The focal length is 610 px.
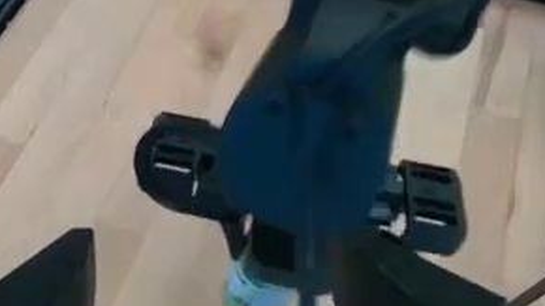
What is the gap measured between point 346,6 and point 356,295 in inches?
6.17

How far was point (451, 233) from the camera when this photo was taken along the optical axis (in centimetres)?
34.3

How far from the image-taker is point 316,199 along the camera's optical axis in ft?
0.78

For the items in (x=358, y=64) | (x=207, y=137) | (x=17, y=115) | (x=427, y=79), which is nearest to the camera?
(x=358, y=64)

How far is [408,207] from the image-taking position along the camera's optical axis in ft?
1.13

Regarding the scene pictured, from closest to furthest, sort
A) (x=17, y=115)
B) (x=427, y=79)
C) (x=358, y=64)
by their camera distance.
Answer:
(x=358, y=64) < (x=17, y=115) < (x=427, y=79)

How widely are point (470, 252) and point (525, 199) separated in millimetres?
77

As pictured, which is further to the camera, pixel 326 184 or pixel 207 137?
pixel 207 137

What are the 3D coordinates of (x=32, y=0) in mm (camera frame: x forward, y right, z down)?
(641, -264, -169)

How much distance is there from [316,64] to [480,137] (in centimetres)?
43.6

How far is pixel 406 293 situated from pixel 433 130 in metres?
0.55

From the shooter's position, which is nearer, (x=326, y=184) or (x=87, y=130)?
(x=326, y=184)

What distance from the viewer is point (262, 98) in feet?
0.72

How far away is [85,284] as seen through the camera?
0.09m

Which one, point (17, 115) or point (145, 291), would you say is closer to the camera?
point (145, 291)

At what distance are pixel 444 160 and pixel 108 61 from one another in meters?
0.34

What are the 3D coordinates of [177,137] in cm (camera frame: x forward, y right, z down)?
(34.3, -5.4, -0.9)

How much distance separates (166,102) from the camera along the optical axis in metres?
0.59

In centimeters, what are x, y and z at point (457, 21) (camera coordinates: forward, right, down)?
(23.8, 6.6, -4.8)

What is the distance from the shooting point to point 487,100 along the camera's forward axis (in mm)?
638

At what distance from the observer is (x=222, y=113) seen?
59.2 centimetres

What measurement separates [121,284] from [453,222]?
271 mm

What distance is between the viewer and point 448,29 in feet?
0.78
